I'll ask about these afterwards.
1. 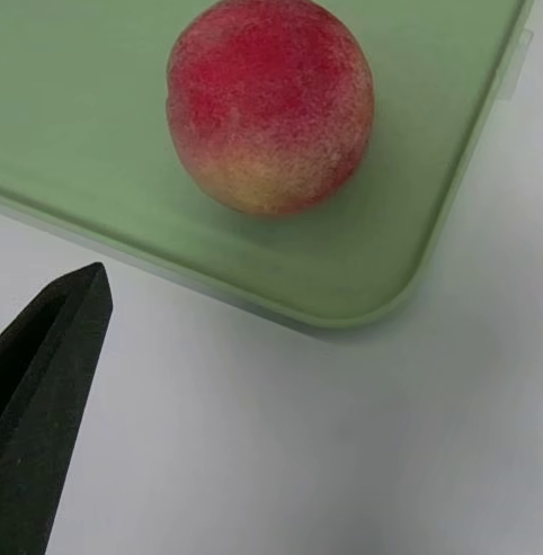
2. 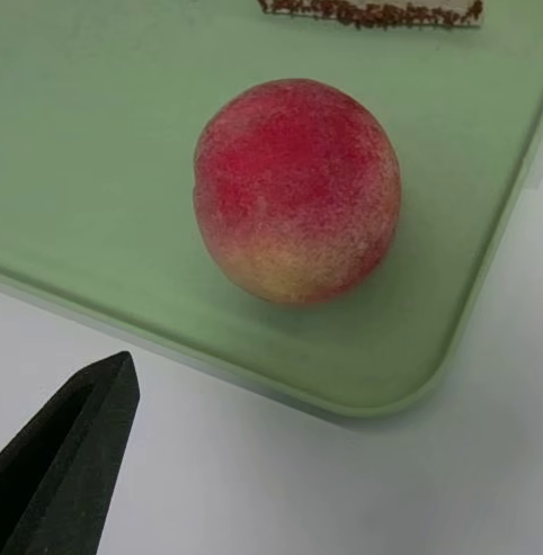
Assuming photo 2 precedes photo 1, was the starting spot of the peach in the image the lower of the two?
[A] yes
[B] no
[A] yes
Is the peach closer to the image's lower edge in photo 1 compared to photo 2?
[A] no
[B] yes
[A] no
